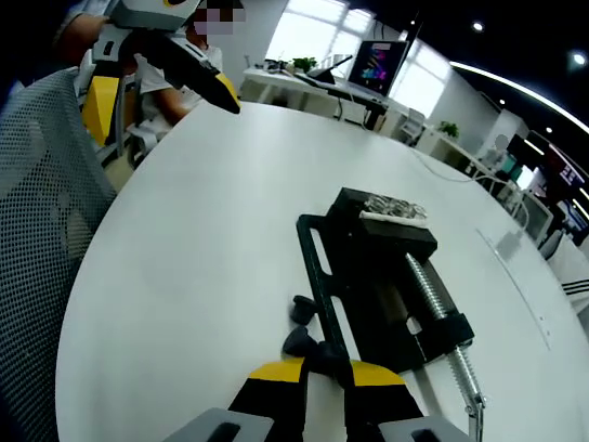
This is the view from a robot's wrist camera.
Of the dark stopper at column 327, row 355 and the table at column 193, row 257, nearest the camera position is the dark stopper.
